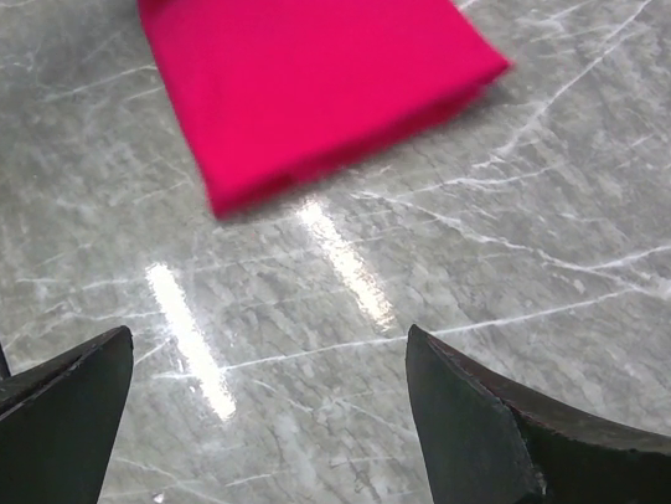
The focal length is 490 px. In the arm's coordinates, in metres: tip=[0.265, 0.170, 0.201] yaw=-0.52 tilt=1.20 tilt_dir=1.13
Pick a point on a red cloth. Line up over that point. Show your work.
Red cloth: at (292, 81)
Going straight down, the gripper lands at: (334, 396)
Error right in the image ≈ -0.026 m
Error up in the image ≈ 0.247 m
Image right, in the arm's axes = (cos(yaw), sin(yaw)) = (cos(-0.52), sin(-0.52)) = (0.868, -0.497)
Image up, in the arm's axes = (-sin(yaw), cos(yaw)) = (0.497, 0.868)
Move = error right × image right + error up × image up = -0.026 × (0.868, -0.497) + 0.247 × (0.497, 0.868) = (0.100, 0.227) m
Goal = tip + move = (0.265, 0.170) + (0.100, 0.227) = (0.365, 0.397) m
Distance to move = √(0.100² + 0.227²) = 0.248 m
Lined up before the move (within 0.02 m)? 0.248 ≥ 0.02, so no
